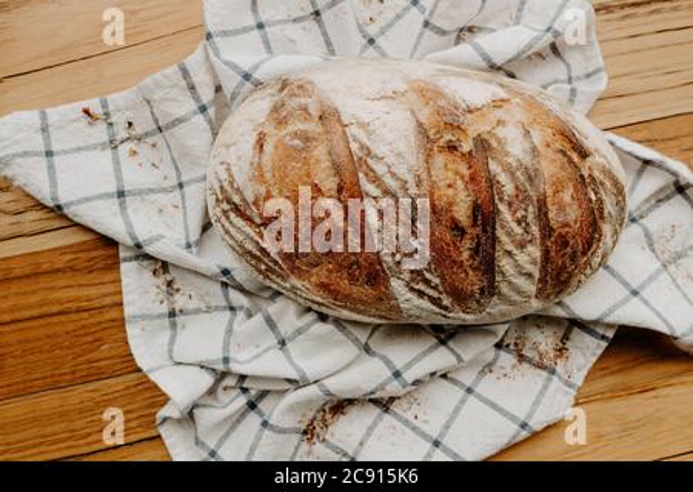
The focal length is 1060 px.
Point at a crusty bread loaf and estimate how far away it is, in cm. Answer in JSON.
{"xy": [436, 152], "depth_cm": 74.3}
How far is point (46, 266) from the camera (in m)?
0.85
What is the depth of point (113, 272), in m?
0.85
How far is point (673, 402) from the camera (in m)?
0.86
